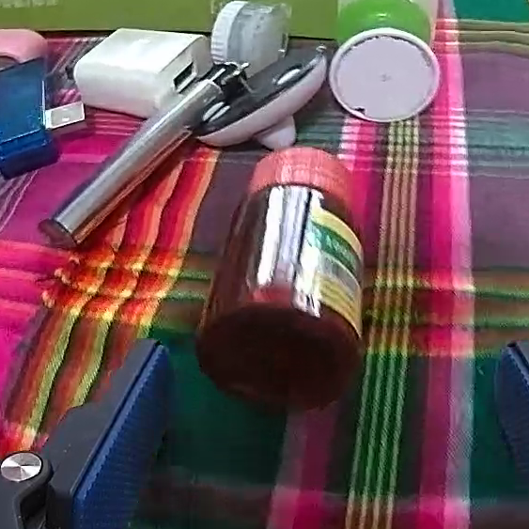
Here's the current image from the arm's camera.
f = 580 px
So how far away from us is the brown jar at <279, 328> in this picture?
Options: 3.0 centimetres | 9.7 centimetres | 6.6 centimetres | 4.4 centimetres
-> 9.7 centimetres
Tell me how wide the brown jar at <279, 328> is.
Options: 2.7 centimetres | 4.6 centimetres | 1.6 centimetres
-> 2.7 centimetres
